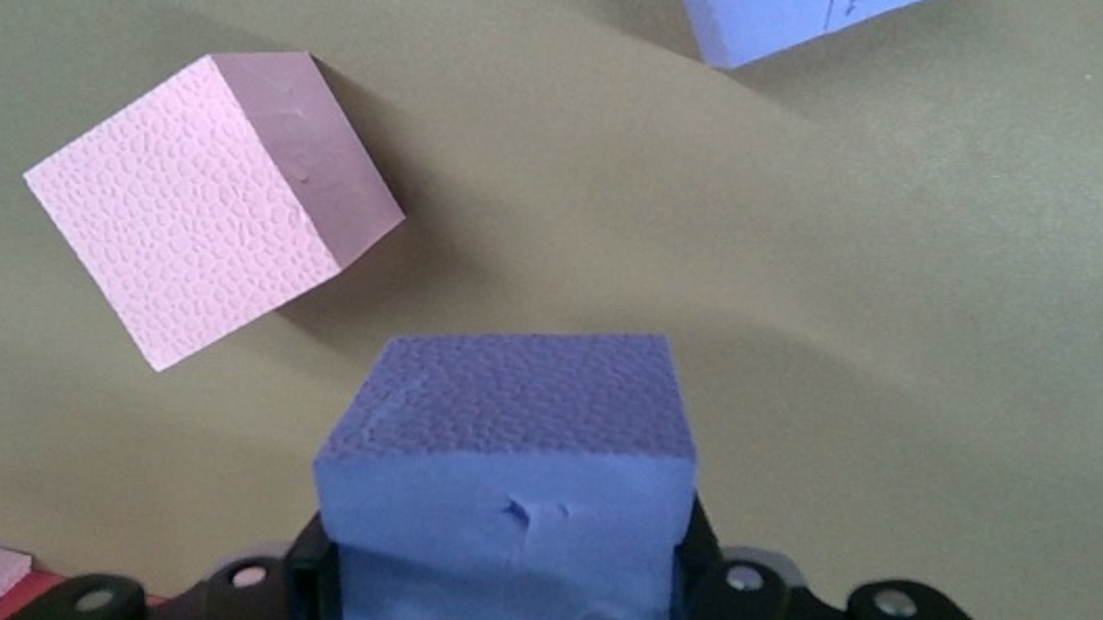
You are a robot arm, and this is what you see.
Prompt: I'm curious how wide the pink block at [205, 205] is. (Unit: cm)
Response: 8.2 cm wide.

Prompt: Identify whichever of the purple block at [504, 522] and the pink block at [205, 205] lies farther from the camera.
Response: My answer is the pink block.

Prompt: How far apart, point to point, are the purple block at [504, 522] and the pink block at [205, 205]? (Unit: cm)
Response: Approximately 12.0 cm.

